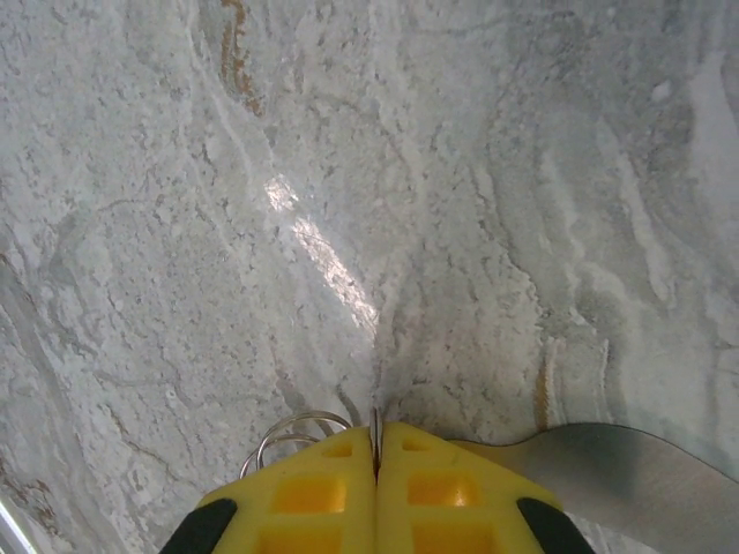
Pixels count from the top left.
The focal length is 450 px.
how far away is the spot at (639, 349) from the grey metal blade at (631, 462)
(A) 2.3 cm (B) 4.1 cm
A
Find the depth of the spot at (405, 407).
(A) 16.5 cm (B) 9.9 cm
B
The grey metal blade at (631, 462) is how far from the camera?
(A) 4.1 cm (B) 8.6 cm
B
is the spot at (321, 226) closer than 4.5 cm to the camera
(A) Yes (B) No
B
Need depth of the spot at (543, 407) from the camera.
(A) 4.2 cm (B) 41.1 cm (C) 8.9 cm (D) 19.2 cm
C
